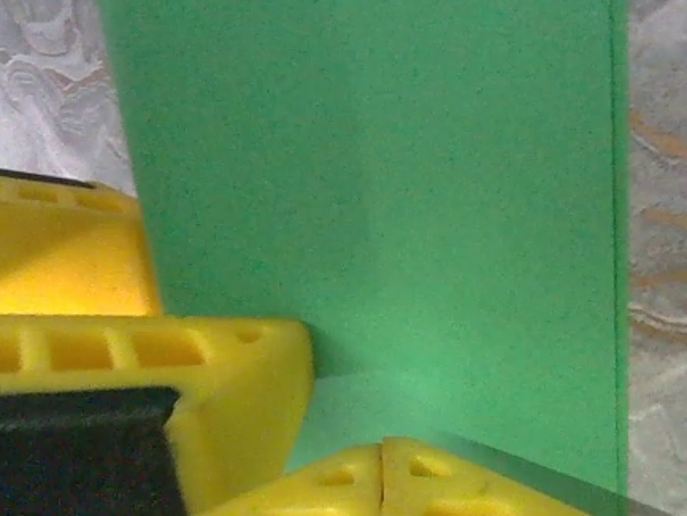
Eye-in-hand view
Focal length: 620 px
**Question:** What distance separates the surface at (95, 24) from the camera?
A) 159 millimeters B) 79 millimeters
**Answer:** A) 159 millimeters

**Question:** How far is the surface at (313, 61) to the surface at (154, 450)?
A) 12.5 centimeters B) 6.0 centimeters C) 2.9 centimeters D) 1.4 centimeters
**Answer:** B) 6.0 centimeters

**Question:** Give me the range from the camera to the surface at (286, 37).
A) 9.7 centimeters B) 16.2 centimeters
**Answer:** A) 9.7 centimeters

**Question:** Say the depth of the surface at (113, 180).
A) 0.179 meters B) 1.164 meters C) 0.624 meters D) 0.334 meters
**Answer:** A) 0.179 meters

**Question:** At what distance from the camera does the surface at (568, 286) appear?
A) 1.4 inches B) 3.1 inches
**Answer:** B) 3.1 inches

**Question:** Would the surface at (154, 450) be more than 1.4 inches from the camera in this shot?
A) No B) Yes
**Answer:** B) Yes

